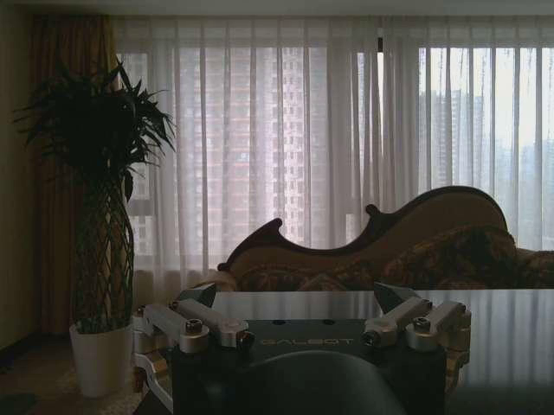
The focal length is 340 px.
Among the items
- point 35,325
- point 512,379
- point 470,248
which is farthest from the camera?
point 35,325

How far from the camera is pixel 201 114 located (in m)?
2.495

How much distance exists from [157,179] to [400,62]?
79.14 inches

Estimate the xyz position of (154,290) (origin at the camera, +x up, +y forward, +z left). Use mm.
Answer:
(-591, 2553, 926)

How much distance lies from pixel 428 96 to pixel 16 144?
2896 millimetres

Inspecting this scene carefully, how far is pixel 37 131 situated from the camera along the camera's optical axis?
163.7 centimetres

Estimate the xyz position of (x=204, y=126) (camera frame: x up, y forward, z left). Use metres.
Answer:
(0.627, 2.493, 0.535)

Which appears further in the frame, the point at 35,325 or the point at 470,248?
the point at 35,325

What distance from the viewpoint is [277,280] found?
1.690 meters

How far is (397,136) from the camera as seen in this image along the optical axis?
255.8 centimetres

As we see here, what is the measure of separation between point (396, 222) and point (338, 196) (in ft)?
2.108

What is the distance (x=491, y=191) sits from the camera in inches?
100.03

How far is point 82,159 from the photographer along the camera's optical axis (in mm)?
1743

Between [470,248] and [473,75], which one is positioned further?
[473,75]

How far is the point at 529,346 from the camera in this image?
440mm

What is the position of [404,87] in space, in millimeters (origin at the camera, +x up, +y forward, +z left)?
(938, 2550, -952)

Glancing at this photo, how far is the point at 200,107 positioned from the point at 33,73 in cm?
113.1

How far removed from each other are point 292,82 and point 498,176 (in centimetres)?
171.1

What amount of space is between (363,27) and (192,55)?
50.46 inches

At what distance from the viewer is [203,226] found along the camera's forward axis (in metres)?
2.512

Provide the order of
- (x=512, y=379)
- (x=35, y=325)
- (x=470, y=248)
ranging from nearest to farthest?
(x=512, y=379)
(x=470, y=248)
(x=35, y=325)

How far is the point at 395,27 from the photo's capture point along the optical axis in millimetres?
2530
